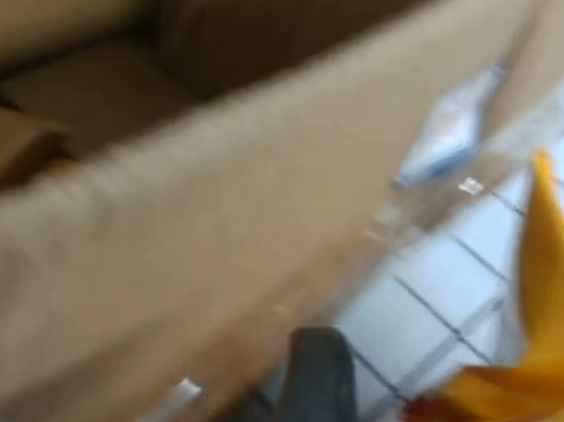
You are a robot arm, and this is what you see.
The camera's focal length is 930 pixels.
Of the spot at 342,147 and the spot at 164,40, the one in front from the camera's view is the spot at 342,147.
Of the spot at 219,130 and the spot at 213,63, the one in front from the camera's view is the spot at 219,130.
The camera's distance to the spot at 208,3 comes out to 0.39 m.
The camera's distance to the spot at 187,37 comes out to 0.41 m.
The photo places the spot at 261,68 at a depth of 0.40 m.
